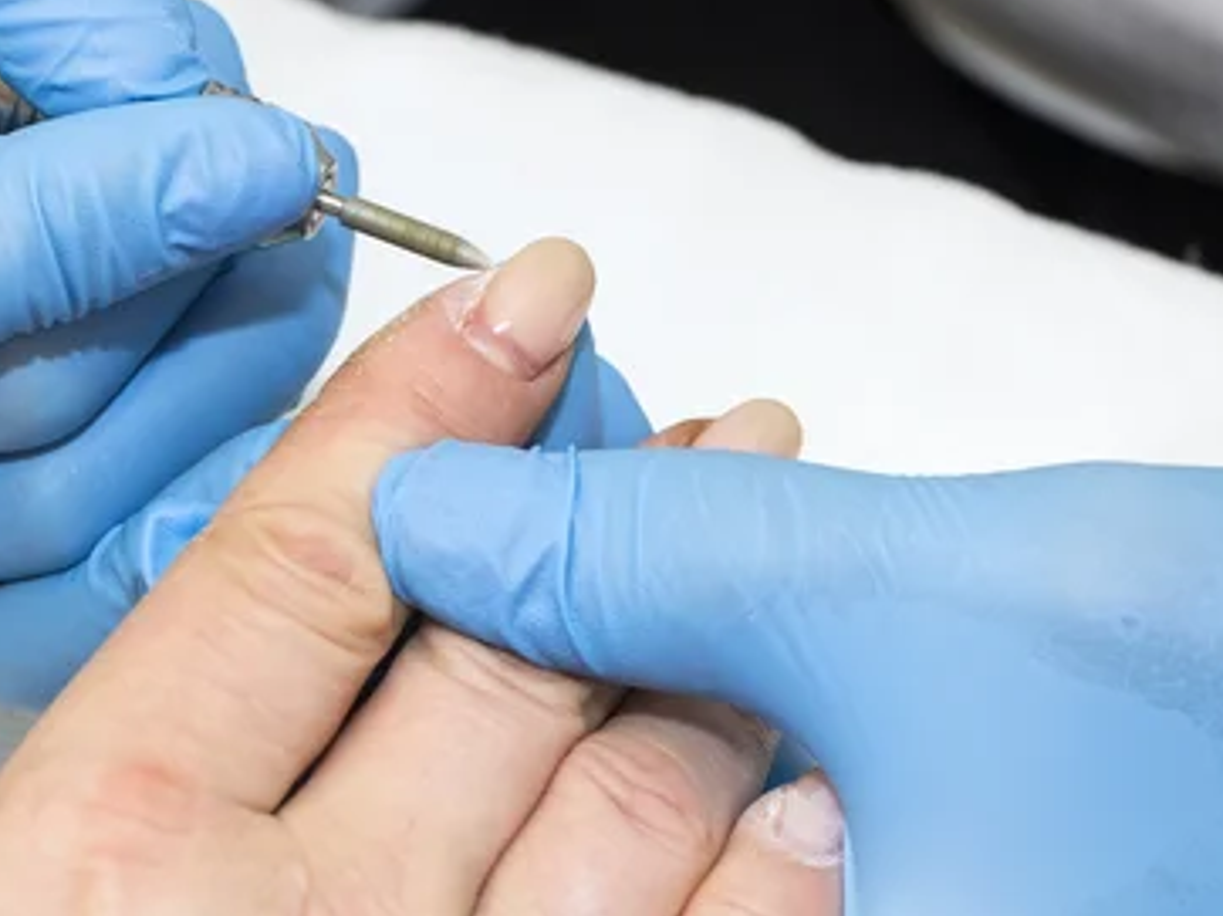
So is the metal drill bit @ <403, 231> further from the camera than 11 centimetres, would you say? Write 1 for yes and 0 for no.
1
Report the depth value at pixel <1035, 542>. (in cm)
around 25.5 centimetres
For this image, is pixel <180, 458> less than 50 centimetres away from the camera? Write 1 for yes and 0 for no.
1
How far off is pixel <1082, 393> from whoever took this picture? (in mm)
around 316 millimetres
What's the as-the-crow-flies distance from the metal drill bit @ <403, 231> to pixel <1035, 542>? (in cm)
around 5.9 centimetres
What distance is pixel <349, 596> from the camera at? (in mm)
around 255 millimetres
